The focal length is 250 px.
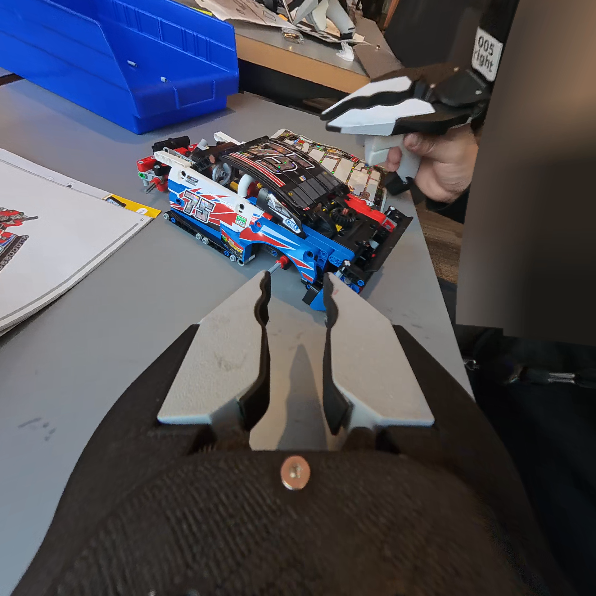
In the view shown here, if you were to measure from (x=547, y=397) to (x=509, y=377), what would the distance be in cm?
2.9

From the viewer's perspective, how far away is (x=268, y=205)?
194mm

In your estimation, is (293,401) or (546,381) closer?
(293,401)

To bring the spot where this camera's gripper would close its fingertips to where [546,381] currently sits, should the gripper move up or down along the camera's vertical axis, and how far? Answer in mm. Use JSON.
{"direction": "down", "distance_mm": 87}

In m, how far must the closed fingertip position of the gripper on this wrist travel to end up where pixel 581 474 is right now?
0.257

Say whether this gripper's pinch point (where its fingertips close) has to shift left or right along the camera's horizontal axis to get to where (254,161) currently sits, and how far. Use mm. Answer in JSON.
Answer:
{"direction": "left", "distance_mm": 35}

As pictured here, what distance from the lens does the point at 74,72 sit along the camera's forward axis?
0.295 meters

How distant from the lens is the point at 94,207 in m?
0.232

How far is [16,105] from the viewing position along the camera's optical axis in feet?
1.003

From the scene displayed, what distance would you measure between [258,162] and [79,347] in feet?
0.602

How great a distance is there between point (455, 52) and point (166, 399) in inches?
54.41

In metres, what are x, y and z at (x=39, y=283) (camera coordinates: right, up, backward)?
(-0.181, 0.010, -0.175)

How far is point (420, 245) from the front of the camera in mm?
311

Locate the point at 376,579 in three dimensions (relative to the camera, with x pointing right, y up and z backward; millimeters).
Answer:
(12, -43, -38)

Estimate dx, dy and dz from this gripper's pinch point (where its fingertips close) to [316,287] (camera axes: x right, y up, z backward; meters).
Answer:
(0.015, -0.007, -0.044)

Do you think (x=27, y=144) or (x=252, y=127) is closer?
(x=27, y=144)

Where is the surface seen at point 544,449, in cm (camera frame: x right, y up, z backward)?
(20.3, -12.5, -20.5)

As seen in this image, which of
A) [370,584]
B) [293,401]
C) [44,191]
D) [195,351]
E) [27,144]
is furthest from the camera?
[27,144]

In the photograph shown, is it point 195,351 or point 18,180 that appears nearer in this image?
point 195,351

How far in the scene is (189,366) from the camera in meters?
0.077

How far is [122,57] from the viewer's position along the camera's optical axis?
0.458m

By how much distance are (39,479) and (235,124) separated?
46.9cm

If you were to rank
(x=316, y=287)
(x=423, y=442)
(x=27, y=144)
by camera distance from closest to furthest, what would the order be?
(x=423, y=442), (x=316, y=287), (x=27, y=144)

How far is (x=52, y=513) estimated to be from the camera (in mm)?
115

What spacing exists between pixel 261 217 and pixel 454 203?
26.8 centimetres

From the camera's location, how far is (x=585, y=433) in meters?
0.189

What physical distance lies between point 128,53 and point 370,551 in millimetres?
708
